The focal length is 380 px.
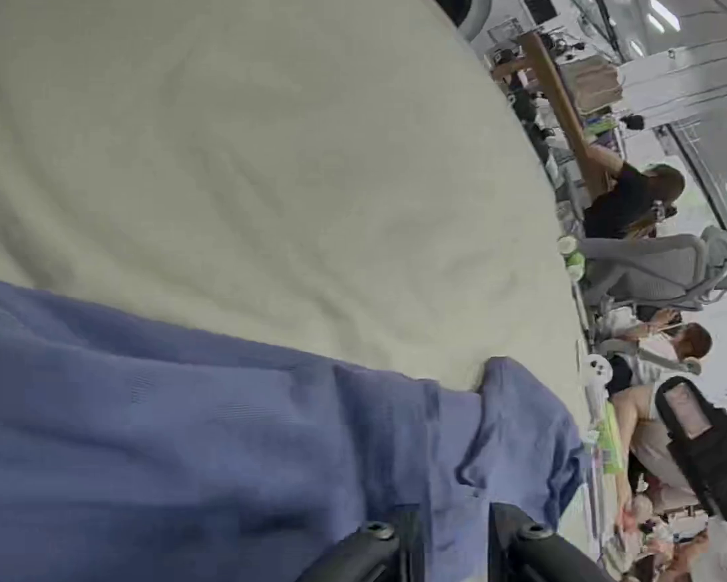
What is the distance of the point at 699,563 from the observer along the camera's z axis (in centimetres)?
13.7

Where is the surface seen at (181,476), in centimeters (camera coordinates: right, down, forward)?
(-5.9, 5.3, 10.1)

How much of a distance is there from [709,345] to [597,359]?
166.2cm

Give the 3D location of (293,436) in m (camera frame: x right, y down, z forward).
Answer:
(-0.027, 0.052, 0.131)

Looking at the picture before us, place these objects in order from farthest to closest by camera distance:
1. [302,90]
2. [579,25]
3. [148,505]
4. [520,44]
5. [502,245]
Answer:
[579,25] → [520,44] → [502,245] → [302,90] → [148,505]

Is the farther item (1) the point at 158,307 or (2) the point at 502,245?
(2) the point at 502,245

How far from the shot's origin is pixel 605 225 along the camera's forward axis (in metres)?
1.346

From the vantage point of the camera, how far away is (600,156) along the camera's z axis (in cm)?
136.9

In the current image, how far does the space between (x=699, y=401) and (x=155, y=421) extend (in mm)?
314

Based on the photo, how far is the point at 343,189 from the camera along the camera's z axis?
0.219 meters

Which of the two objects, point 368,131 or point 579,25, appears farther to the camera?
point 579,25

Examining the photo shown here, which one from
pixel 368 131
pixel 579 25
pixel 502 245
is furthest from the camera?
pixel 579 25

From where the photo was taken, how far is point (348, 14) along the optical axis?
0.302 metres

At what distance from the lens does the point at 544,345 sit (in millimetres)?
457

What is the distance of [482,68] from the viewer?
0.838m

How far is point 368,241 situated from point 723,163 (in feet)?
26.847

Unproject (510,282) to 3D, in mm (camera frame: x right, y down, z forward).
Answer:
(166, -12, 410)

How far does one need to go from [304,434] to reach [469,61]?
856mm

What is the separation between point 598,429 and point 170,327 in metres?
0.748

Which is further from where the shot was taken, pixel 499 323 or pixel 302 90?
pixel 499 323

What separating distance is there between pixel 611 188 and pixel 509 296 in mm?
1458

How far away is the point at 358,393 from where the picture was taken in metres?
0.152

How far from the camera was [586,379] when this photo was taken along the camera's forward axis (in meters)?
0.617
